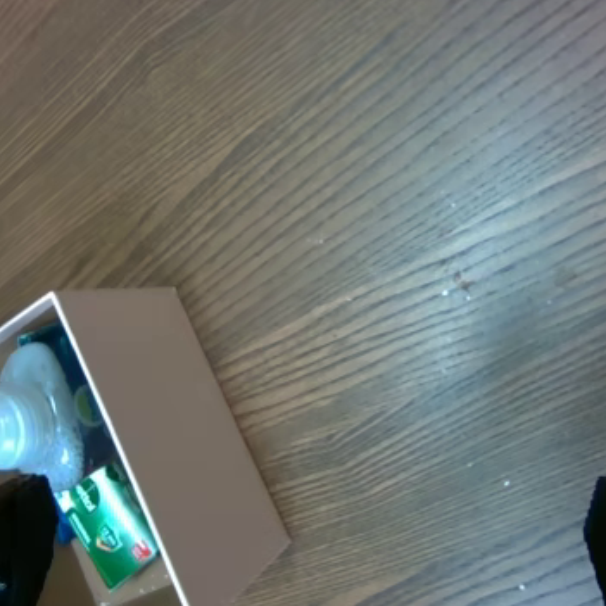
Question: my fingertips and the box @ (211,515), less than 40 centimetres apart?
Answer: Yes

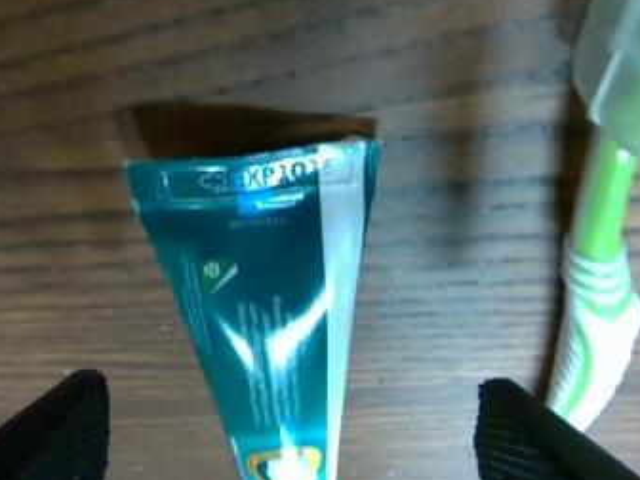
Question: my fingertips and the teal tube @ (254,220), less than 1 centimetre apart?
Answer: No

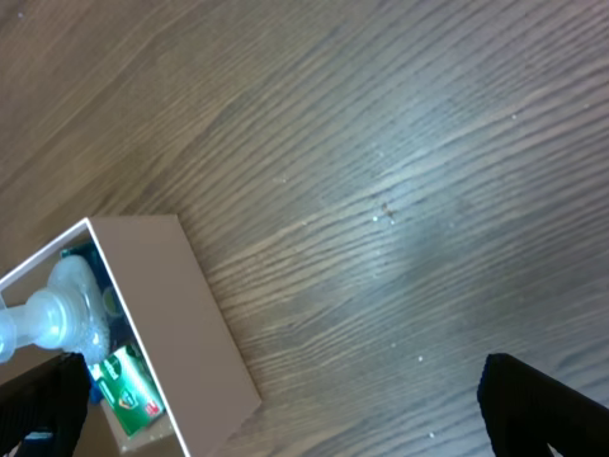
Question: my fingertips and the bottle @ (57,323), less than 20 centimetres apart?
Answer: No

